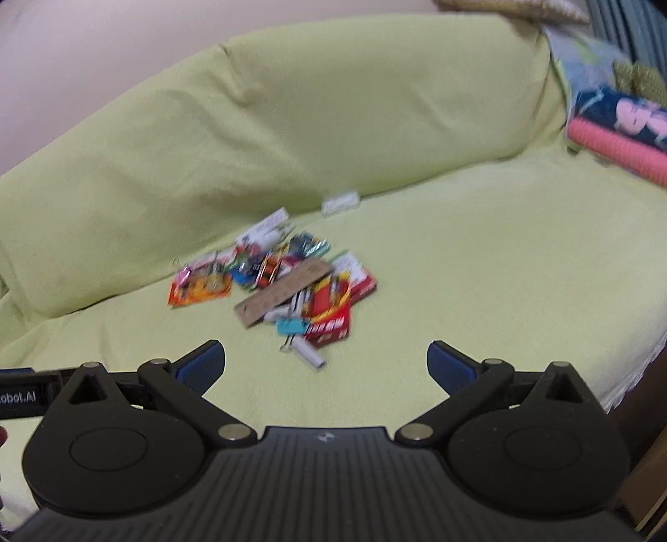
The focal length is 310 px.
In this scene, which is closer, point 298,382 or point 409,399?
point 409,399

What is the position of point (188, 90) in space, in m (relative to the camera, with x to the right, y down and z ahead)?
(-0.308, -0.386, 0.571)

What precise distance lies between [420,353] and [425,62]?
0.641 meters

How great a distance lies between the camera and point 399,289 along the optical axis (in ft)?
1.406

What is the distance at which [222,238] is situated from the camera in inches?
27.77

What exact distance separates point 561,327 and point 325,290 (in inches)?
12.69

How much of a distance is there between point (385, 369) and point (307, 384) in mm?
89

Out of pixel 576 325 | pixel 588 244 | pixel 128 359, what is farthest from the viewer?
pixel 128 359

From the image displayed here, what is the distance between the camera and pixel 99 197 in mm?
580

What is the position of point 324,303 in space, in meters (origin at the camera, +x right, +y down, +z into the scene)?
(-0.004, 0.056, 0.435)

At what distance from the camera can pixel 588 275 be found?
1.016 feet

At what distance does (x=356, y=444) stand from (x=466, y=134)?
0.790 meters

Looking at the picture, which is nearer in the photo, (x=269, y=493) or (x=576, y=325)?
(x=269, y=493)

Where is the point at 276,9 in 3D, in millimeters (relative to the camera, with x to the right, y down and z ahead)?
(-141, -705, 648)

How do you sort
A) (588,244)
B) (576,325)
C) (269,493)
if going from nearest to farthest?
(269,493)
(576,325)
(588,244)

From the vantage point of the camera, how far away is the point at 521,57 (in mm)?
584

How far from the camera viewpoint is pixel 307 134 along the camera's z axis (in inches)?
25.58

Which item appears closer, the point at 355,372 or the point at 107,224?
the point at 355,372

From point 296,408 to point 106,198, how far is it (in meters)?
0.634

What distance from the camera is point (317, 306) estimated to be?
1.428ft

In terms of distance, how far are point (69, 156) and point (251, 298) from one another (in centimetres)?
60.1

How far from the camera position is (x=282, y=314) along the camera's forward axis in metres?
0.434

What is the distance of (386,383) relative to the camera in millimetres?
309
